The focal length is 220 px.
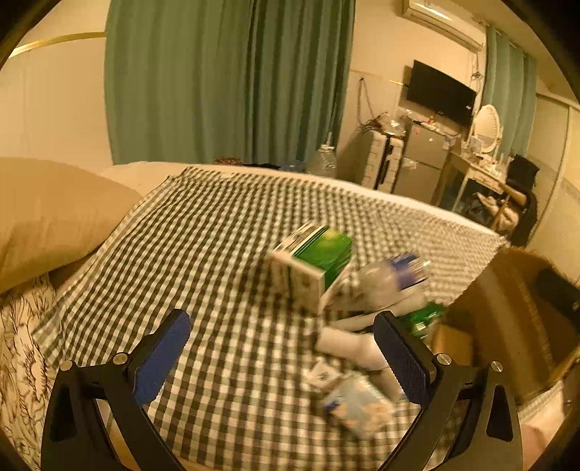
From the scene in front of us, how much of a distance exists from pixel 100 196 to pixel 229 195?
29.3 centimetres

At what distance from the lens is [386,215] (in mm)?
486

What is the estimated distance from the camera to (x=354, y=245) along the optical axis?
0.409 m

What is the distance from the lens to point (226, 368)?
8.94 inches

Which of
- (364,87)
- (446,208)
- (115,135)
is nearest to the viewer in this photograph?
(115,135)

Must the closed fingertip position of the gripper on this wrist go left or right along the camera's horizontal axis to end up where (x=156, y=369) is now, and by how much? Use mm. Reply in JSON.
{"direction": "left", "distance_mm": 49}

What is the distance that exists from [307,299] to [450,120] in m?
2.299

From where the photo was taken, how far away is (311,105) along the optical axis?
172.6cm

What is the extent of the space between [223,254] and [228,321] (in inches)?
5.03

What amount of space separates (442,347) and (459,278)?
215 mm

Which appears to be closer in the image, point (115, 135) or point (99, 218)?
point (99, 218)

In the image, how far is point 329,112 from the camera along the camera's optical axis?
1738 mm

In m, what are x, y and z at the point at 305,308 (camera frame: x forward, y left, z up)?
(0.301, -0.034, -0.084)

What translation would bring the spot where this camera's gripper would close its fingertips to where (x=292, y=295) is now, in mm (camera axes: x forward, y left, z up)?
(165, -15, -28)

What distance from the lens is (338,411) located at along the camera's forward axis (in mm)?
182

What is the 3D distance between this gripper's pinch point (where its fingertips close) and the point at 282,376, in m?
0.150

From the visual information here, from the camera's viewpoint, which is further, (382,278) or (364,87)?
(364,87)

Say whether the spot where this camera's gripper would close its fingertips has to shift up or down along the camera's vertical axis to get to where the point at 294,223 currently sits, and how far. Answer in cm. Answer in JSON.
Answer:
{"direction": "up", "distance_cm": 8.5}

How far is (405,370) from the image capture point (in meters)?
0.071

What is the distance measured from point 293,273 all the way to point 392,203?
411 mm

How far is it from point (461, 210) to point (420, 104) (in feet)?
3.321

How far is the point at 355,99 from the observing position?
1.586 m

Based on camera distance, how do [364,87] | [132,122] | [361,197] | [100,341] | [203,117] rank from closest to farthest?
[100,341], [361,197], [132,122], [203,117], [364,87]

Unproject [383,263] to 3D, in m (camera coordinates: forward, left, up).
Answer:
(0.261, -0.129, -0.019)

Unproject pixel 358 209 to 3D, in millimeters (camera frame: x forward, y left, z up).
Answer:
(491, -179, 91)

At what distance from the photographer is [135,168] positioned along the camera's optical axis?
1.956 feet

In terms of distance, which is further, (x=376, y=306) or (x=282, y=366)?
(x=376, y=306)
